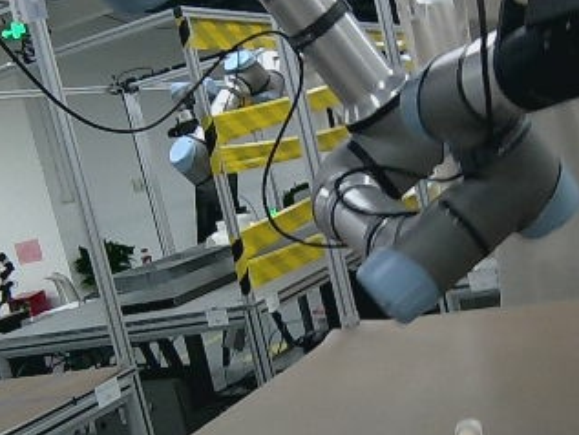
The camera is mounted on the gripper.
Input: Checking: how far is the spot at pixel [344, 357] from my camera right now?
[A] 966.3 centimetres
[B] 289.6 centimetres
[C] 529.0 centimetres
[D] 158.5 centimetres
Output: [D]
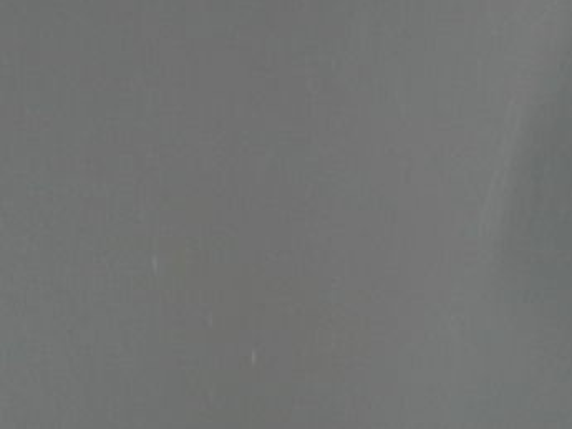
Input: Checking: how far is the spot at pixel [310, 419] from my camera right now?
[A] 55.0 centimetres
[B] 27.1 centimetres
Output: [B]
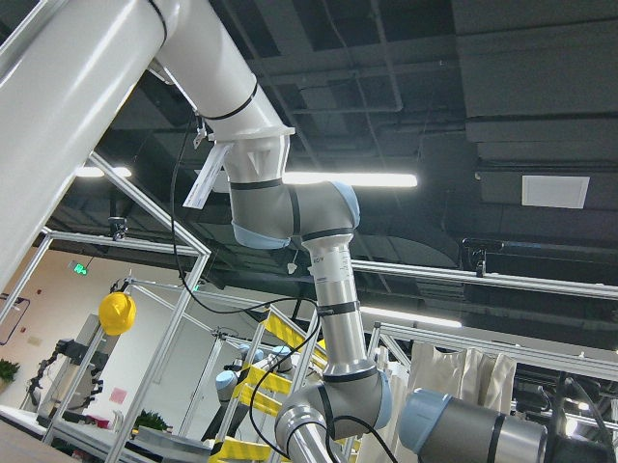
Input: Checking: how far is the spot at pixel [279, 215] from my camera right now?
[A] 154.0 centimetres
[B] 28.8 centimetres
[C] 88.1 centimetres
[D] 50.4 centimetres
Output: [C]
